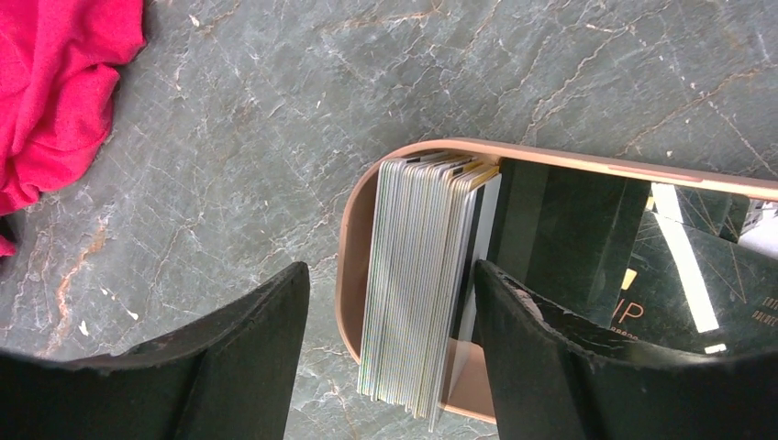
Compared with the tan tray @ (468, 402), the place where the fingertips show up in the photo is higher.
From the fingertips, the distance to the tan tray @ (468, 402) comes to 6.0 cm.
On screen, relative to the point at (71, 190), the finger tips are lower.
